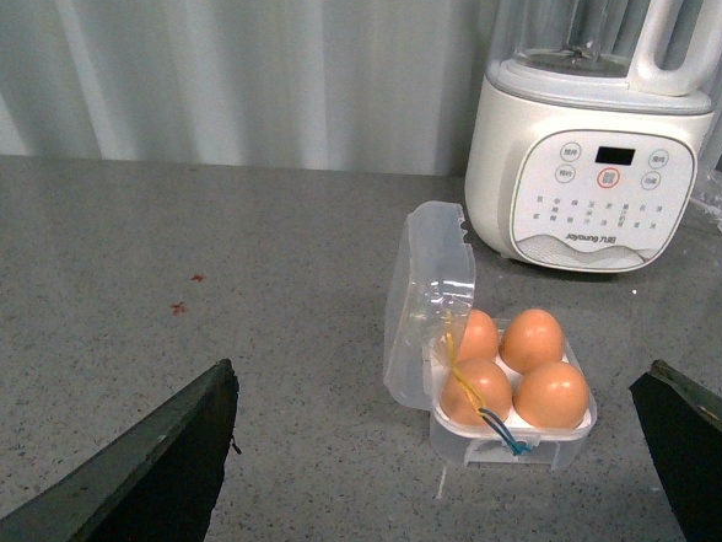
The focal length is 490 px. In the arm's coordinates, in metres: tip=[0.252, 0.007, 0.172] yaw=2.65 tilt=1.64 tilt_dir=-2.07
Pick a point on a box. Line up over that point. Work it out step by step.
Box: at (432, 285)
Going straight down, the gripper lands: below the picture
Offset right in the picture ≈ 0.012 m
Offset up in the picture ≈ 0.116 m
Picture right, in the arm's axes = (cos(yaw), sin(yaw)) = (cos(2.65), sin(2.65)) = (-0.882, 0.472)
Picture up, in the arm's axes = (-sin(yaw), cos(yaw)) = (-0.472, -0.882)
Move = offset right × picture right + offset up × picture up = 0.012 × (-0.882, 0.472) + 0.116 × (-0.472, -0.882) = (-0.065, -0.097) m
New position = tip + move = (0.252, 0.007) + (-0.065, -0.097) = (0.187, -0.090) m
Distance to move = √((-0.065)² + (-0.097)²) = 0.117 m
Lined up before moving (within 0.02 m)? 0.117 ≥ 0.02, so no
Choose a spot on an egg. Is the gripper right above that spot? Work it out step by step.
Egg: at (553, 393)
Going straight down, the gripper lands: below the picture
Offset right in the picture ≈ 0.084 m
Offset up in the picture ≈ 0.131 m
Picture right, in the arm's axes = (cos(yaw), sin(yaw)) = (cos(2.65), sin(2.65)) = (-0.882, 0.472)
Picture up, in the arm's axes = (-sin(yaw), cos(yaw)) = (-0.472, -0.882)
Move = offset right × picture right + offset up × picture up = 0.084 × (-0.882, 0.472) + 0.131 × (-0.472, -0.882) = (-0.136, -0.076) m
New position = tip + move = (0.252, 0.007) + (-0.136, -0.076) = (0.116, -0.069) m
Distance to move = √((-0.136)² + (-0.076)²) = 0.156 m
Lined up (within 0.02 m)? 0.156 ≥ 0.02, so no
